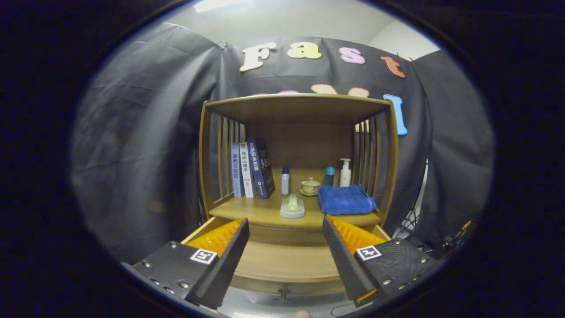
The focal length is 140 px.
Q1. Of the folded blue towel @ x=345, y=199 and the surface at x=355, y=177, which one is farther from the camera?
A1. The surface at x=355, y=177.

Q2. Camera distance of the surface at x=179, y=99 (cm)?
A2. 51.5 centimetres.

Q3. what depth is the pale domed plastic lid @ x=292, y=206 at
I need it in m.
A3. 0.410 metres.

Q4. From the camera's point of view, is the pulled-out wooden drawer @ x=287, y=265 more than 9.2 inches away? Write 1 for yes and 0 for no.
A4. 1

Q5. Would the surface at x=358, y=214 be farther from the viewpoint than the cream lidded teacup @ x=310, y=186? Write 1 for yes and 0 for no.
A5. 0

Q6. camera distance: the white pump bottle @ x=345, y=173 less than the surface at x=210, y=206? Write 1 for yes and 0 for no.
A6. 0

